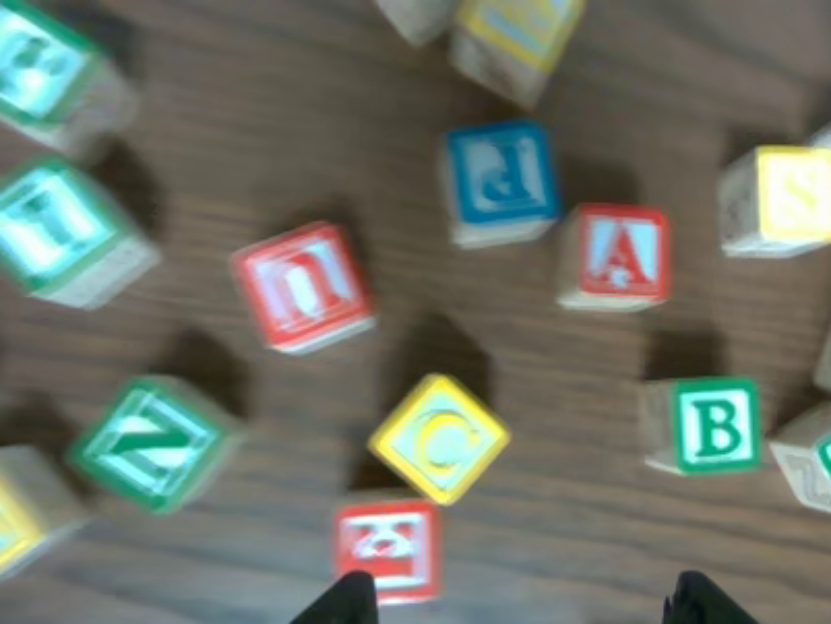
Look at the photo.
Q: Pick the item nearer the photo's left edge: the cube at pixel [65, 240] or the red-edged block at pixel [298, 277]?
A: the cube
Q: To crop this photo so the cube at pixel [65, 240] stays in but the red-edged block at pixel [298, 277] is cut off, which side should I trim from, right or left?
A: right
